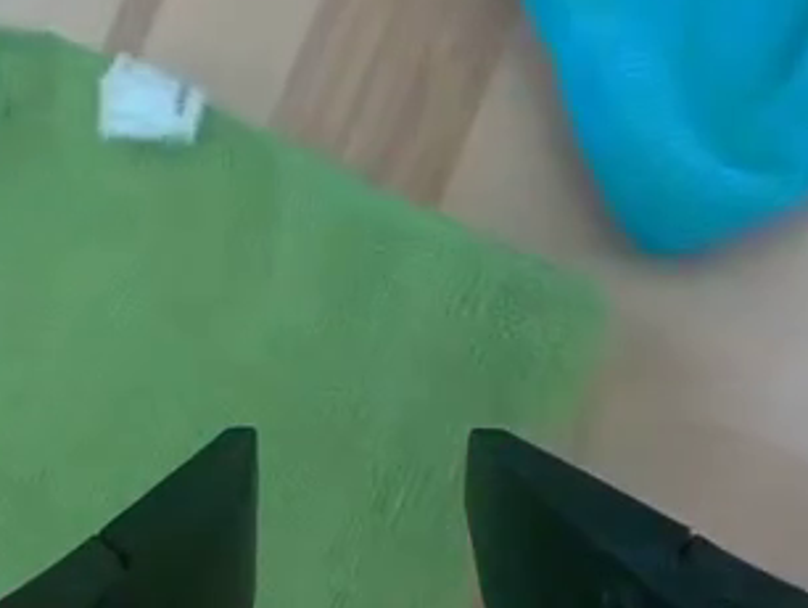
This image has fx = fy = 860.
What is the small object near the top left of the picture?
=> It is a white tag with a dark mark on it.
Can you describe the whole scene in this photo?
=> A green cloth with a small white tag on its edge lies on a wood-grain surface. A bright blue item, which looks like fabric, is in the upper right corner. Two dark gripper fingers reach in from the bottom of the picture.
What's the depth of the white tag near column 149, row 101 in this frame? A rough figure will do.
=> 7 inches from the camera.
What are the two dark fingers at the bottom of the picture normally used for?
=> Gripping and picking up objects.
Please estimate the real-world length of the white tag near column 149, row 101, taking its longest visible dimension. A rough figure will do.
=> Looks like 1 inch.
